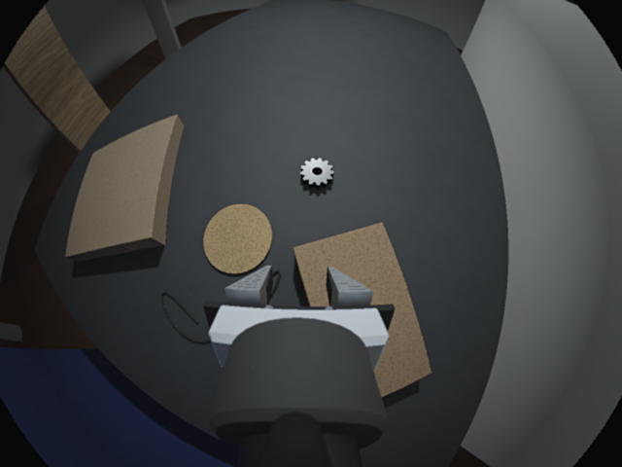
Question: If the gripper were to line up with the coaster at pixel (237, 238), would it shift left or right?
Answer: left

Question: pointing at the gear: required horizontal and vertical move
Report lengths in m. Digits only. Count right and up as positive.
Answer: +0.023, +0.076

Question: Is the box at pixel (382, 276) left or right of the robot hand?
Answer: right

